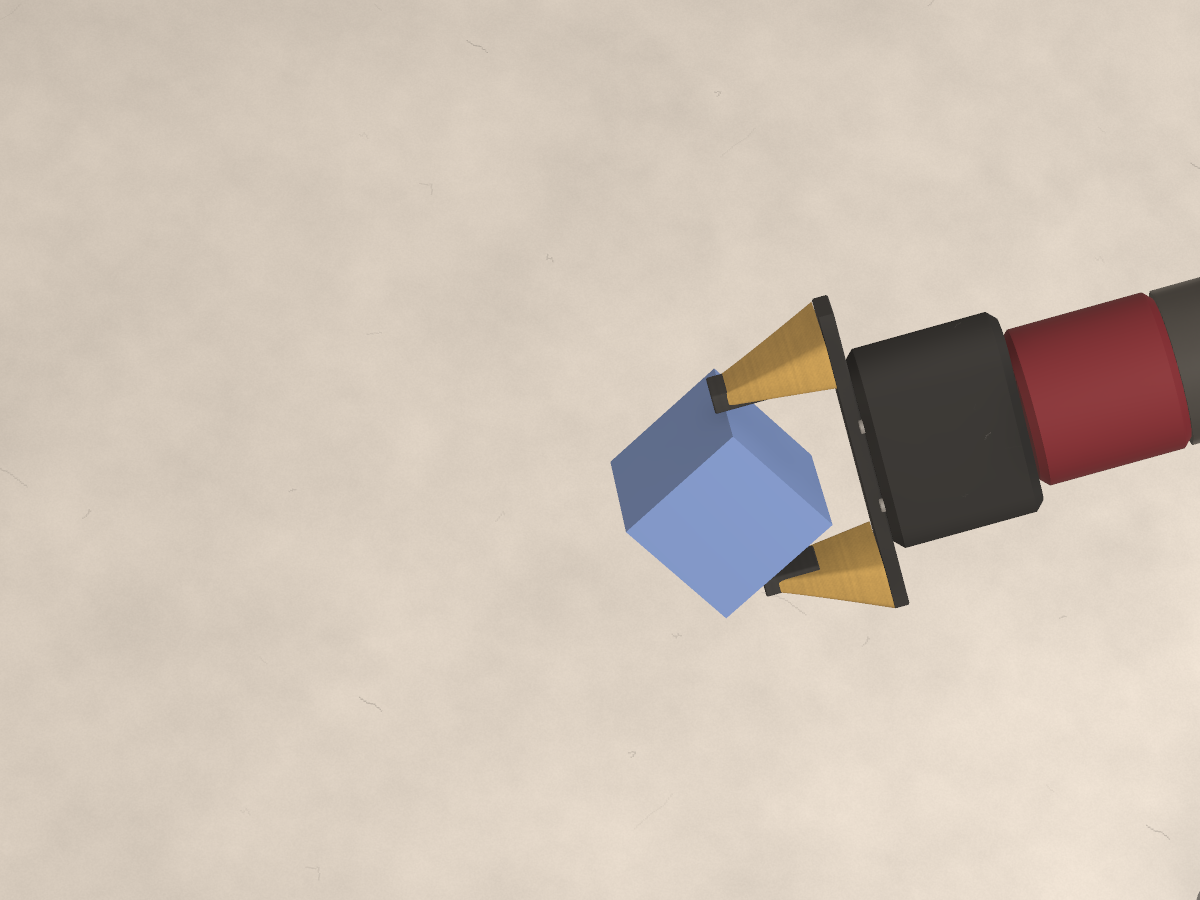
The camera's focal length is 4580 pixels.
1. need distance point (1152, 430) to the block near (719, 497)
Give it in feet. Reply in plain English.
I'd say 0.5 ft.
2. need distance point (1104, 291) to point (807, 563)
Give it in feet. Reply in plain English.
I'd say 0.9 ft.
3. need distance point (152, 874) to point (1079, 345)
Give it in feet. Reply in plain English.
I'd say 1.3 ft.
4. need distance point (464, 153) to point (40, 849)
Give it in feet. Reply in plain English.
I'd say 1.2 ft.
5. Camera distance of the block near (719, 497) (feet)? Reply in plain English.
About 5.4 ft.
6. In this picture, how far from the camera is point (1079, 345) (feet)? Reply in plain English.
I'd say 5.4 ft.
